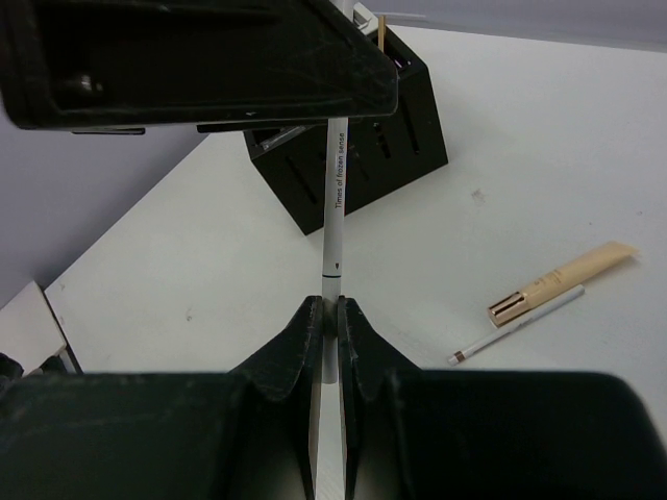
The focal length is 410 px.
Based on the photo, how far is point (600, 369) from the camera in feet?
0.99

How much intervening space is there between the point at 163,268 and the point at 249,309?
17.3 centimetres

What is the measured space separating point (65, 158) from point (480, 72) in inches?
24.07

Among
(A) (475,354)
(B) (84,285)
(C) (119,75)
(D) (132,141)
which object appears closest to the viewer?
(C) (119,75)

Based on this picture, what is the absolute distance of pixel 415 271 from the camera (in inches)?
16.05

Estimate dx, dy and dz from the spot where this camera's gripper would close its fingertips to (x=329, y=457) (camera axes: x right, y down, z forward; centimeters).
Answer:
(0.0, 15.2, 18.8)

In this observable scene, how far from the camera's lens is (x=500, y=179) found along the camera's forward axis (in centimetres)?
43.1

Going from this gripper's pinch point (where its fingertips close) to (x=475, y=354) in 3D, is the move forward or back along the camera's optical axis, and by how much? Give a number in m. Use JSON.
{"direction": "forward", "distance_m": 0.192}

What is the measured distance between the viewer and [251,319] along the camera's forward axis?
17.73 inches

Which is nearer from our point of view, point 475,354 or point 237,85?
point 237,85

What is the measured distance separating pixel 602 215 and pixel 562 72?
218mm

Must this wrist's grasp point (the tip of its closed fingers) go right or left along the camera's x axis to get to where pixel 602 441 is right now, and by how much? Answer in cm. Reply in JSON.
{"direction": "right", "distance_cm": 2.0}

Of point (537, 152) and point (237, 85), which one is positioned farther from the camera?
point (537, 152)

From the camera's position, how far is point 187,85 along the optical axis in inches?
3.76

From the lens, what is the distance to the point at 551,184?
1.327ft

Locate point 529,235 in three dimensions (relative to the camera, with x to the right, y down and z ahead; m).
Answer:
(0.187, -0.012, 0.383)

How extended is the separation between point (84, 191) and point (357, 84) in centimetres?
67.8

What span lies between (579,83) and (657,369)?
33.1cm

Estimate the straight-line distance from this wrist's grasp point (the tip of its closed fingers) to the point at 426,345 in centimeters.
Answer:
23.7

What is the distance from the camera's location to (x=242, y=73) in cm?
9.8

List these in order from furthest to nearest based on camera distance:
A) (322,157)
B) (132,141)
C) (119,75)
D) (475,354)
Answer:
(132,141), (322,157), (475,354), (119,75)

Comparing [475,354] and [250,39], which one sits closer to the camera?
[250,39]

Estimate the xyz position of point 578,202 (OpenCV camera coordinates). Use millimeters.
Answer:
(234, -43, 382)

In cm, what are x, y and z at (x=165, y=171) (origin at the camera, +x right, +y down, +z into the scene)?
(-29.3, -13.7, 72.7)

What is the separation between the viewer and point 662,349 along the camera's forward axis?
293 millimetres

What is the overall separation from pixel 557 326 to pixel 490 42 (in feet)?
1.40

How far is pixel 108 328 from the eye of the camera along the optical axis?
0.53 meters
